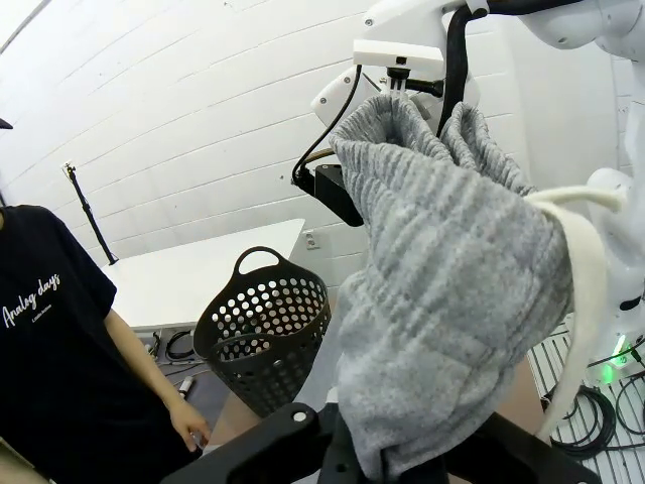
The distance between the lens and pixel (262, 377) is 51 cm.
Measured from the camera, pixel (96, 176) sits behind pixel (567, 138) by 53 cm.
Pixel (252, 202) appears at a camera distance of 191 cm.
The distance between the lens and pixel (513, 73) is 138 cm.
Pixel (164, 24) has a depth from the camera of 151 cm.
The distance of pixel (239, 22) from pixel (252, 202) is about 94 cm.
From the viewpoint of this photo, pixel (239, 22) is 149 cm away.
